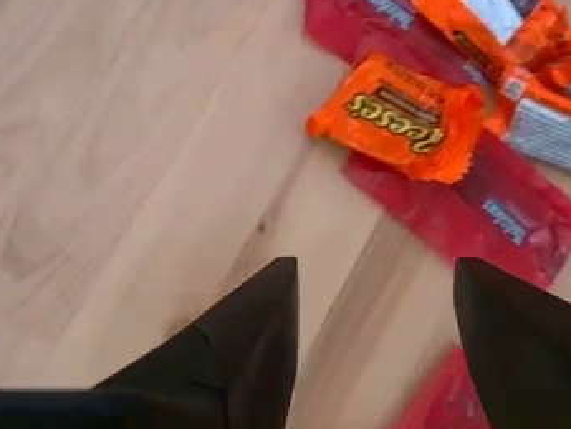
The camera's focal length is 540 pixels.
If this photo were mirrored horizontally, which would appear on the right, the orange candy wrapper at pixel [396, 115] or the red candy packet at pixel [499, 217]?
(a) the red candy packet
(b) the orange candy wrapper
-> (b) the orange candy wrapper
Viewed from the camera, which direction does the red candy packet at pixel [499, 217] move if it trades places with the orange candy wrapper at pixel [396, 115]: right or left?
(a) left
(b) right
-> (a) left
